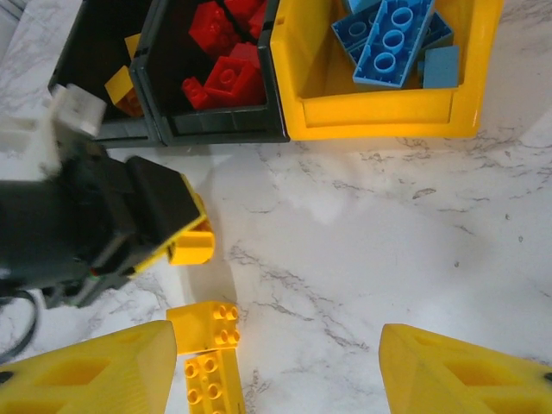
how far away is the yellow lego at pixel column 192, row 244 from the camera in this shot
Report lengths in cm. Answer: 23.8
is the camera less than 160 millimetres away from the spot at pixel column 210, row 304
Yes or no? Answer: No
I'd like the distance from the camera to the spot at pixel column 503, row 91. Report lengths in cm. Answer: 22.2
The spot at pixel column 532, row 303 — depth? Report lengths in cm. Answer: 18.2
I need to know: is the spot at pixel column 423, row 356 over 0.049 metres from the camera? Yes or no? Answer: Yes
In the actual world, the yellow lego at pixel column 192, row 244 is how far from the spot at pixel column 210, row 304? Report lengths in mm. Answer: 43
